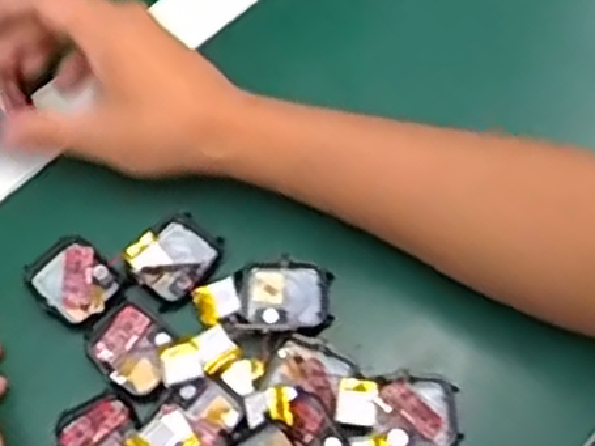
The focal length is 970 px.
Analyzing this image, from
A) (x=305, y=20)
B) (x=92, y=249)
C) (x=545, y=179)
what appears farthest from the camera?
(x=305, y=20)

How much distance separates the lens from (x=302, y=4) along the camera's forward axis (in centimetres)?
64.5

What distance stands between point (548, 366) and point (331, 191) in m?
0.135

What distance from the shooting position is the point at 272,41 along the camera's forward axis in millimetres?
647

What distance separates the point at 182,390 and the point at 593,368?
195mm

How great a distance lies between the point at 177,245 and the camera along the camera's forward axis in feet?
1.618

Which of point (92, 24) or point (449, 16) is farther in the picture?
point (449, 16)

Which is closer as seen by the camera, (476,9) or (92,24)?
(92,24)

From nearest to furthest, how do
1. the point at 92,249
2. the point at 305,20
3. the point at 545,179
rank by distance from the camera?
the point at 545,179, the point at 92,249, the point at 305,20

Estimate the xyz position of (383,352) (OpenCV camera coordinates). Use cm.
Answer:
(4.2, 6.4, 48.1)

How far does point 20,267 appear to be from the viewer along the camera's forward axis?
0.487 m

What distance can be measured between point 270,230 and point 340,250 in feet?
0.122

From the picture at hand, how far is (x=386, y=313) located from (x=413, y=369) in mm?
31

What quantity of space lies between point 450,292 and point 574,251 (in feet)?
0.228

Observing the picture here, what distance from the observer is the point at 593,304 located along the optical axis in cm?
44.8

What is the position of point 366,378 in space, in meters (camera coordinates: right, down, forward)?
(0.033, 0.074, 0.464)

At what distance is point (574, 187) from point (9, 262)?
0.906 feet

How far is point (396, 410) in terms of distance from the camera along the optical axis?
0.455 metres

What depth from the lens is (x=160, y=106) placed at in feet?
1.546

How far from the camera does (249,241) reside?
49.8 cm

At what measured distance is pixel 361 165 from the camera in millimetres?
468

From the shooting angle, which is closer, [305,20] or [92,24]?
[92,24]

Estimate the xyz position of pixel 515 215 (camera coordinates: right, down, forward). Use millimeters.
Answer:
(99, -4, 450)
